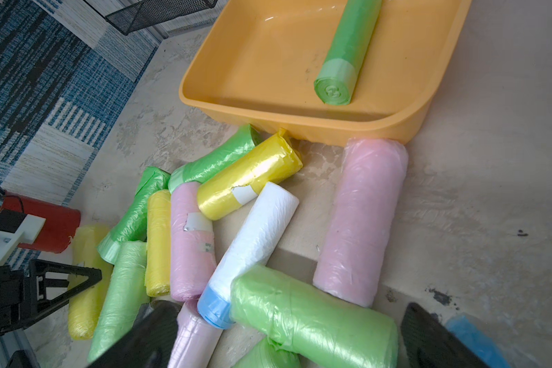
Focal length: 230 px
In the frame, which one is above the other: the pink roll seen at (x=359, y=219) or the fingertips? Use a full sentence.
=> In the frame, the pink roll seen at (x=359, y=219) is above the fingertips.
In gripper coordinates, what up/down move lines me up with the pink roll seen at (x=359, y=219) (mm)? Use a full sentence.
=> The up/down move of the end effector in its own frame that lines it up with the pink roll seen at (x=359, y=219) is 21 millimeters down.
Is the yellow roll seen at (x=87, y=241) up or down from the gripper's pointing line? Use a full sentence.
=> In the gripper's own frame, pointing straight at the yellow roll seen at (x=87, y=241) requires the gripper to move down.
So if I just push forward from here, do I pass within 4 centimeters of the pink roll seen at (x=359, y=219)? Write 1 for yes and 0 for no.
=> 0
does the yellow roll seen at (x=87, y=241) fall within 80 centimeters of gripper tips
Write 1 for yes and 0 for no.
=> 1
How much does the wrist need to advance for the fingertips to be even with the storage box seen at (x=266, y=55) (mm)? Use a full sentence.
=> The approach-axis offset between the TCP and the storage box seen at (x=266, y=55) is 386 millimeters.
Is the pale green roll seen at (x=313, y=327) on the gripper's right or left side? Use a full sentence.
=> Compared with the jaws, the pale green roll seen at (x=313, y=327) is off to the right.
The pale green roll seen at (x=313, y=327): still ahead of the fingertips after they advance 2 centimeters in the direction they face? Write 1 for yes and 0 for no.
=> 1
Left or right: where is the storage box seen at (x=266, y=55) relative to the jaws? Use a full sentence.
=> With the gripper as reference, the storage box seen at (x=266, y=55) sits to the left.
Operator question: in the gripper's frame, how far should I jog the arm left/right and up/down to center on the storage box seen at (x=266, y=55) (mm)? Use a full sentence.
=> The in-plane displacement from the gripper axis to the storage box seen at (x=266, y=55) amounts to 42 millimeters to the left and 101 millimeters up.
